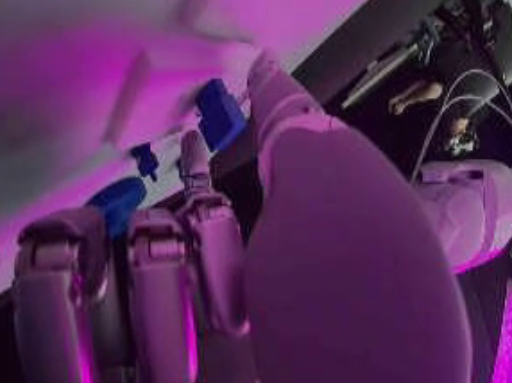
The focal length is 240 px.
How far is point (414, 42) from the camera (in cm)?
115.7
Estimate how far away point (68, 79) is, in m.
0.064
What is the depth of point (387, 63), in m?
1.321
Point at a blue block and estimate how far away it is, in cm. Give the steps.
Position in the image: (221, 122)
Edge pixels: (204, 88), (231, 142)
Span in the image = √((231 - 204)² + (142 - 88)²) = 60 px
True span ≈ 2.9 cm
Depth = focal length · true span / span in the image = 240 · 2.9 / 60 = 11.6 cm
